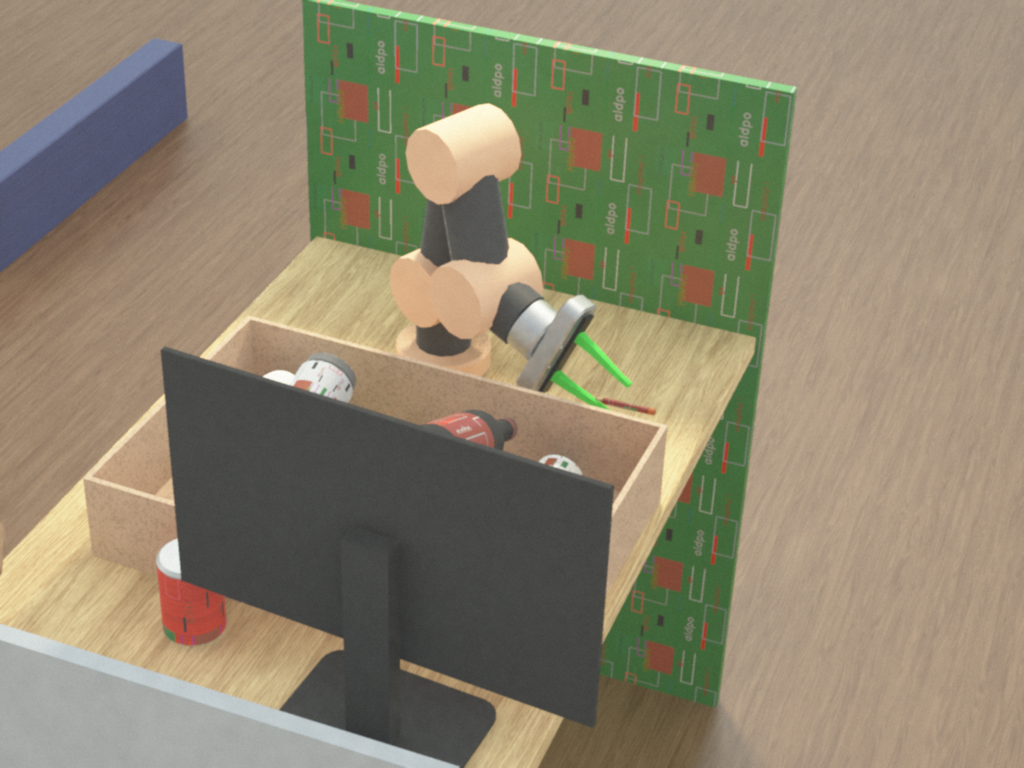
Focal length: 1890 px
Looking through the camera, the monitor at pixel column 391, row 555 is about 1.91 metres away.
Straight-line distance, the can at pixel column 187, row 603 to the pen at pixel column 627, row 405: 0.63 metres.
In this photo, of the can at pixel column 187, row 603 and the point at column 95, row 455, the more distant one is the point at column 95, row 455.
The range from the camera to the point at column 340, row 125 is 2.85 metres.
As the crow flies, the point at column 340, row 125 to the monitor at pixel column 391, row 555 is 1.10 metres.
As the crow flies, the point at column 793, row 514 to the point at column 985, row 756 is 0.68 metres.
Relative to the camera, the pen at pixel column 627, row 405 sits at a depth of 2.43 metres.
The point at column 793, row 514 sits 3.63 metres from the camera.
